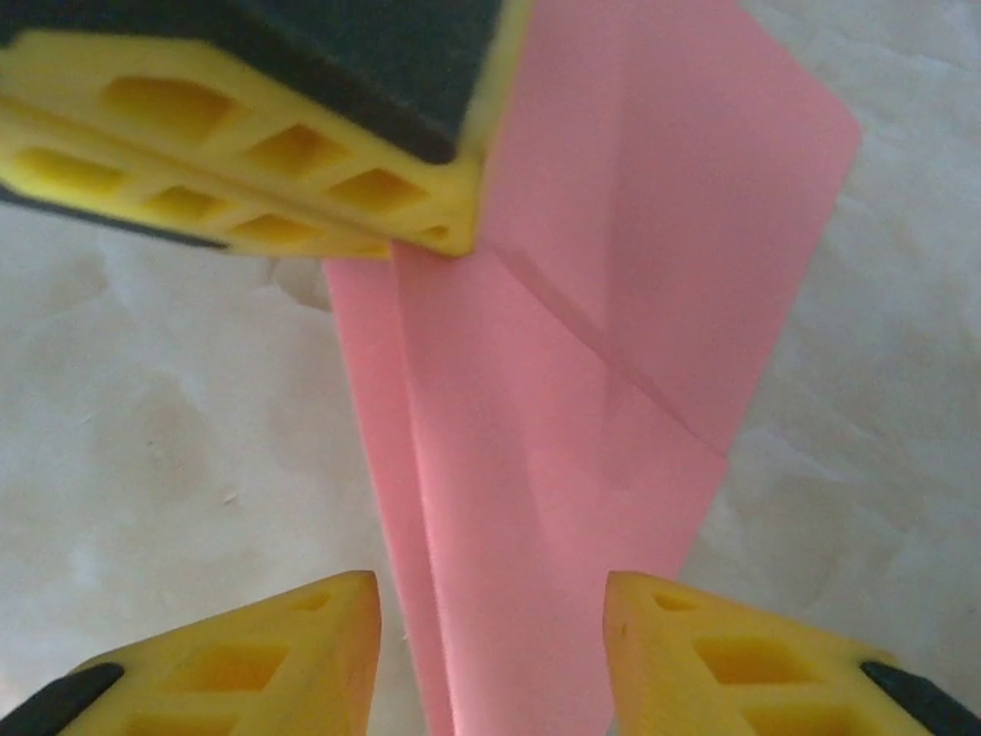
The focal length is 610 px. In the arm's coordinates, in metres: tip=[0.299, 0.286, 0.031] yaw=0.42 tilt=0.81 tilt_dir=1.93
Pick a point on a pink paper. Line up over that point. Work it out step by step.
Pink paper: pixel (557, 379)
Spot straight below the gripper: (487, 601)
Error right in the picture ≈ 0.014 m
Error up in the picture ≈ 0.043 m
Picture right, in the arm's axes = (cos(yaw), sin(yaw)) = (cos(0.42), sin(0.42)) = (0.913, 0.408)
Picture up, in the arm's axes = (-sin(yaw), cos(yaw)) = (-0.408, 0.913)
Move = error right × picture right + error up × picture up = 0.014 × (0.913, 0.408) + 0.043 × (-0.408, 0.913) = (-0.005, 0.045) m
Target = tip + move = (0.299, 0.286) + (-0.005, 0.045) = (0.294, 0.331) m
Distance to move = √((-0.005)² + 0.045²) = 0.045 m
Already lined up (within 0.02 m)? 0.045 ≥ 0.02, so no
